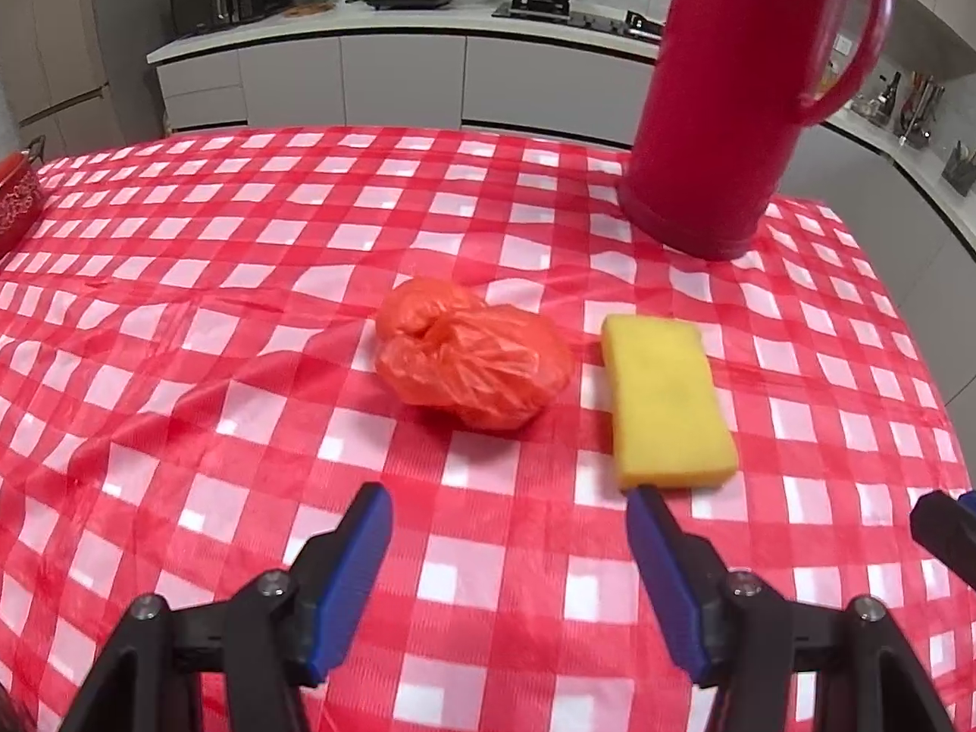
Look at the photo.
Suppose another picture is butted against this photo's right edge. Is the sponge nearer that shared border than the opposite edge?
Options: no | yes
yes
Were the photo reflected across its horizontal midline, where would the sponge end up, left or right?
Options: left | right
right
